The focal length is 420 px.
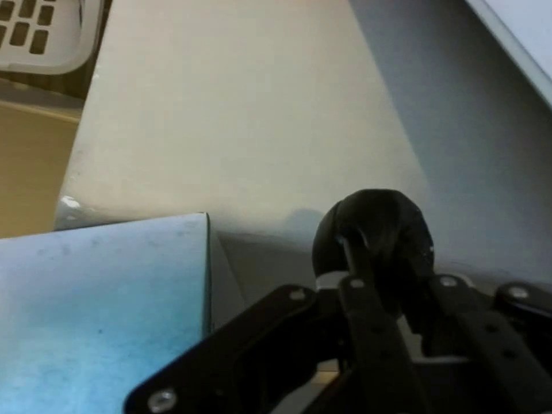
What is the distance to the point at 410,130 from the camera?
391 mm

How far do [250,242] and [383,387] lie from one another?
7.60 inches

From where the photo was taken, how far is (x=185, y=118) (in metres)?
0.30

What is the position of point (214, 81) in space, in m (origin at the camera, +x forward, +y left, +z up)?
(0.335, 0.048, 0.098)

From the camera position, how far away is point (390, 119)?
0.39 m

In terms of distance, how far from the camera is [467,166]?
384 millimetres

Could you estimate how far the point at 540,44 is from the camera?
9.62 inches

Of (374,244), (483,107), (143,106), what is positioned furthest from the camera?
(483,107)

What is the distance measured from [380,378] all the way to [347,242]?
82 millimetres

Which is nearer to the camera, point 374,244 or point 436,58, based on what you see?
point 374,244

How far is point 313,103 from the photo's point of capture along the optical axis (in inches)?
14.33

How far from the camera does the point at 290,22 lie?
0.44 m

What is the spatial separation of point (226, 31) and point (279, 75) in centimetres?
6.5

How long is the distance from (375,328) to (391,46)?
0.46 meters

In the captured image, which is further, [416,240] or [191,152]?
[191,152]

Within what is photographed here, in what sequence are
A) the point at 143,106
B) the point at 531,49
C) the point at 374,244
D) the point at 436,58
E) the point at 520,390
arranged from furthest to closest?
the point at 436,58, the point at 143,106, the point at 531,49, the point at 374,244, the point at 520,390

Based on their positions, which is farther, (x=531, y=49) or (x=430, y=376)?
(x=531, y=49)

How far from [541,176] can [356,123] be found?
198 millimetres

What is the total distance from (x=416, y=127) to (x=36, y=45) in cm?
68.4

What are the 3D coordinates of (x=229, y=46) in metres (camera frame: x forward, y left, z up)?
(0.368, 0.039, 0.138)

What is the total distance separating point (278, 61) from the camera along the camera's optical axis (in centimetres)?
38.2

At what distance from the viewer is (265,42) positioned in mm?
394

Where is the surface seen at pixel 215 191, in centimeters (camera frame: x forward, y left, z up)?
(27.4, 3.8, 1.0)
